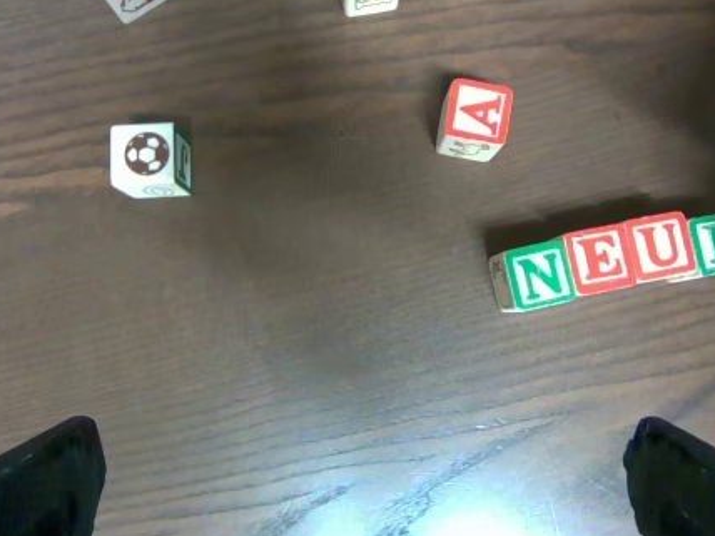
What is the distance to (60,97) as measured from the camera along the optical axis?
0.288 m

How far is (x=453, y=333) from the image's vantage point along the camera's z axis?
0.914ft

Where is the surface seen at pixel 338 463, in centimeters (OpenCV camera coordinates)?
(-1.0, 9.7, 27.1)

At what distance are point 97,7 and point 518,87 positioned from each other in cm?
23.4

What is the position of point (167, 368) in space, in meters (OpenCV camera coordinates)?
(-0.096, 0.051, 0.275)

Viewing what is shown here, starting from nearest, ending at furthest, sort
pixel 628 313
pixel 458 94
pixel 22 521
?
pixel 22 521 → pixel 458 94 → pixel 628 313

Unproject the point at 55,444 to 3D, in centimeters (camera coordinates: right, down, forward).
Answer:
(-4.8, 2.8, 8.6)

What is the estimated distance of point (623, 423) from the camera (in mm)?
275

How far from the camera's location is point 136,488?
0.269 m

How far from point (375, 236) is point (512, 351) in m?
0.092

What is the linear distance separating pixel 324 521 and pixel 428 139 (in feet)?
0.663

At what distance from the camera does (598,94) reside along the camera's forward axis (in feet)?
0.958

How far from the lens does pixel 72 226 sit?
281 millimetres

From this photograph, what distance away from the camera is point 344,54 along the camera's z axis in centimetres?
29.2

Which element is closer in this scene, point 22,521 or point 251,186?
point 22,521

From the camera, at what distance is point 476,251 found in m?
0.283

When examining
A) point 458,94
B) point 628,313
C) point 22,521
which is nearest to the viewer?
point 22,521

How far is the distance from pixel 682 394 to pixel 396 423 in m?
0.148

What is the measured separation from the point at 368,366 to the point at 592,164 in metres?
0.160

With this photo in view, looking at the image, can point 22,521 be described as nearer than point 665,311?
Yes

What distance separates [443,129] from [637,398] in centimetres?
16.9

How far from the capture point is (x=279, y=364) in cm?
27.6

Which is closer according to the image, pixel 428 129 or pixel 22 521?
pixel 22 521
